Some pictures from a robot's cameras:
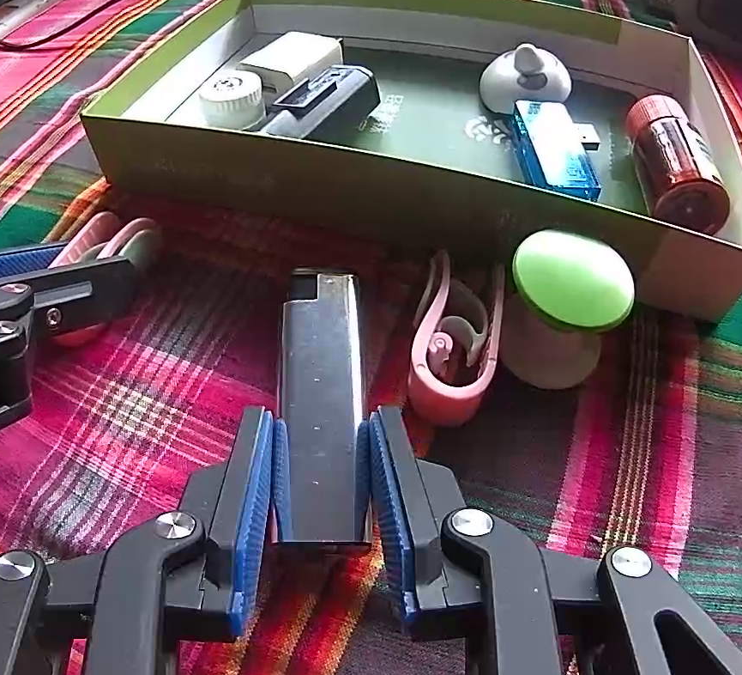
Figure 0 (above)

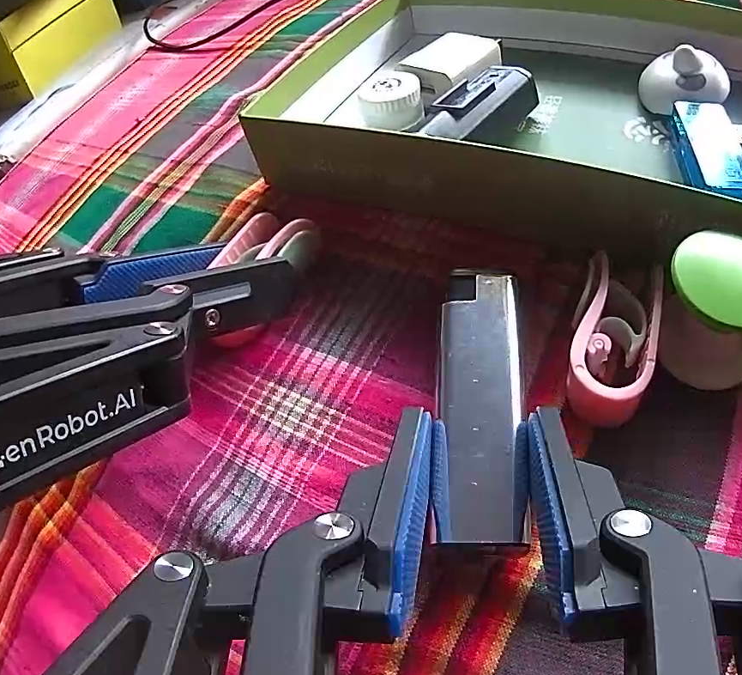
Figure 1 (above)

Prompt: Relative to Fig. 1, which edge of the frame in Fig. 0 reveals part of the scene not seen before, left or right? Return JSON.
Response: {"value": "right"}

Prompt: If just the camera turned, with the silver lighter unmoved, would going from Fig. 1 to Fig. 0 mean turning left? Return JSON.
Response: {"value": "no"}

